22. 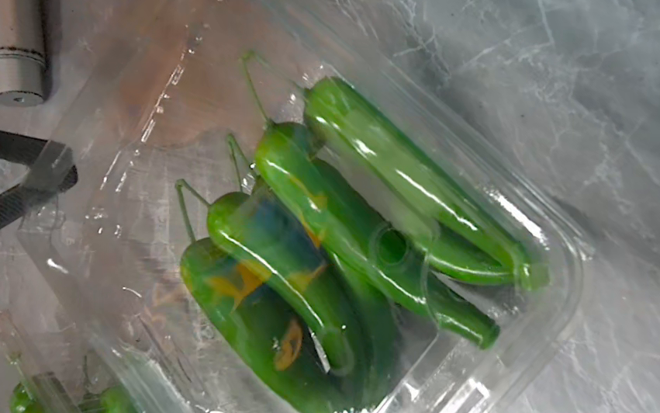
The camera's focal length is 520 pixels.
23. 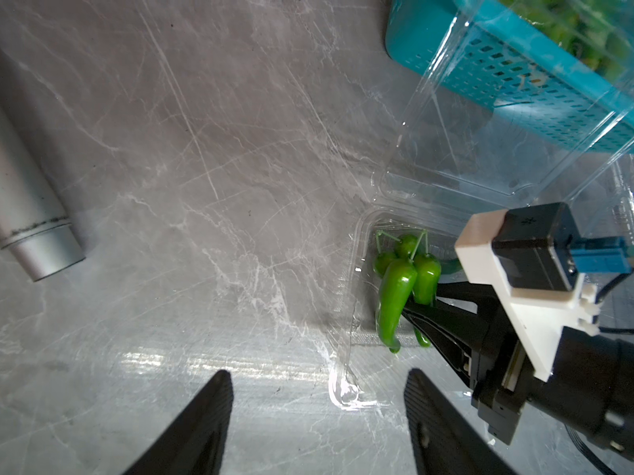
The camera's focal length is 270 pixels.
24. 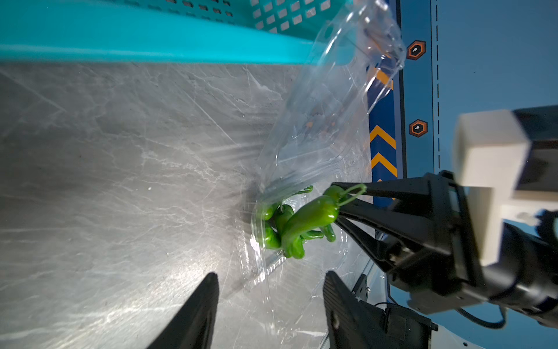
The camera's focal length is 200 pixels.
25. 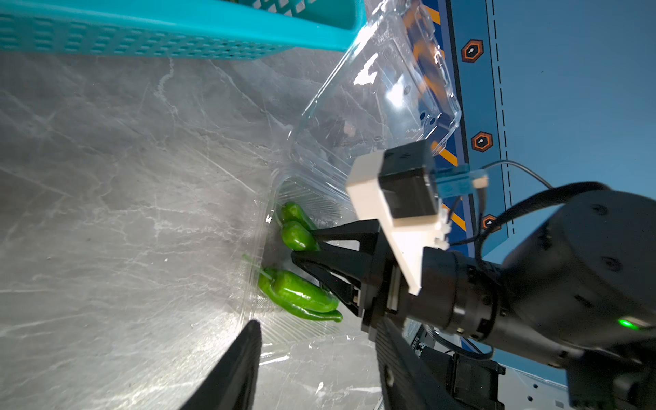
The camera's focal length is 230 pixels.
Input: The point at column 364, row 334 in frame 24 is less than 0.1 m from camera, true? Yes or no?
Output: Yes
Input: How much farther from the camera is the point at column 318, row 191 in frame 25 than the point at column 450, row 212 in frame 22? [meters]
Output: 0.115
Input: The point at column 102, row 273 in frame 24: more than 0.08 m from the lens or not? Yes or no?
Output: Yes
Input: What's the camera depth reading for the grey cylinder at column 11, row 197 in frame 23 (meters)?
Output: 0.135
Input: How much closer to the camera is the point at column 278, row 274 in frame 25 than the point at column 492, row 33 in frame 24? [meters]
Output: 0.225
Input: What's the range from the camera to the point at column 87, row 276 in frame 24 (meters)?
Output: 0.123
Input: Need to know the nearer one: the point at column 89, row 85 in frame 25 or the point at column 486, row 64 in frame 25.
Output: point at column 89, row 85 in frame 25
